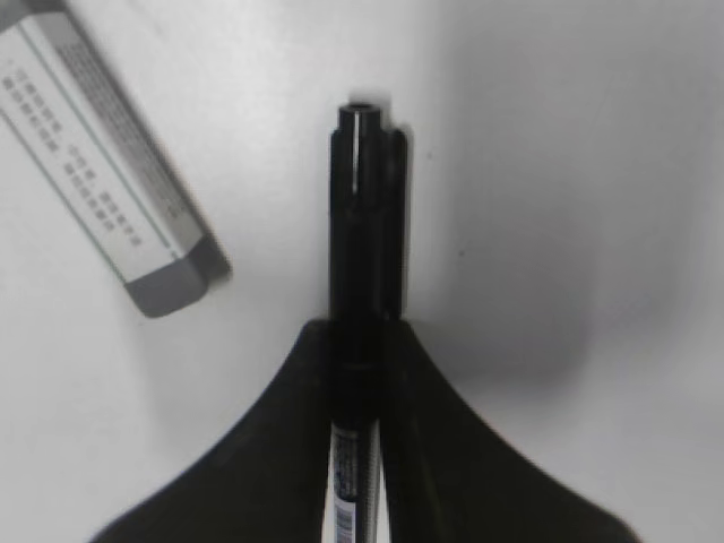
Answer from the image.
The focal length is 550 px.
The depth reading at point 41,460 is 13.1cm.
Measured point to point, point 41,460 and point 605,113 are 14.1cm apart.
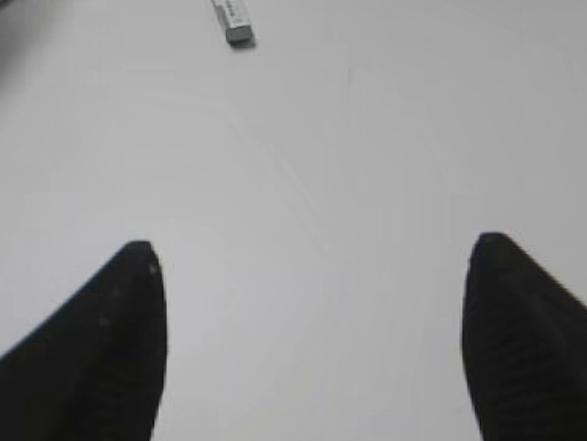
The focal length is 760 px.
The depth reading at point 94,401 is 9.0cm.
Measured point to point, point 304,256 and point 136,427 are 27.2cm apart.
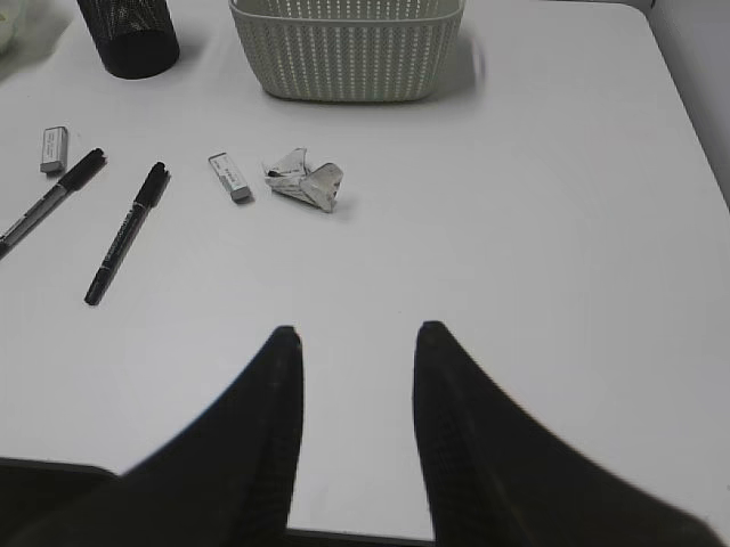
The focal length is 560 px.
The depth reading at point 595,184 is 46.9cm.
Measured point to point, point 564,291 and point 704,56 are 32.4cm apart.
